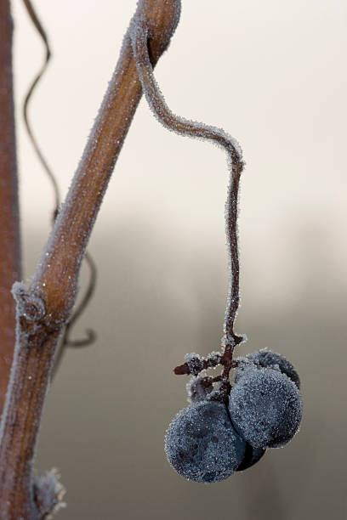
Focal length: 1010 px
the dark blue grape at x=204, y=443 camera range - 0.16 metres.
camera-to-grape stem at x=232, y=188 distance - 0.15 metres.
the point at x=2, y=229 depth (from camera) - 0.19 metres.
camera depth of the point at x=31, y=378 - 0.16 metres.
